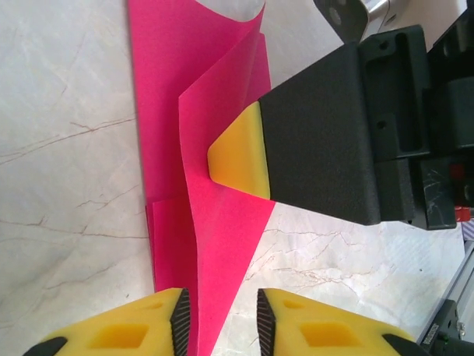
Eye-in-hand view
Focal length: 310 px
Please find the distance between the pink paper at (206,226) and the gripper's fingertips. 60mm.
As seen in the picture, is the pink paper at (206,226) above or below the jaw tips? Above.
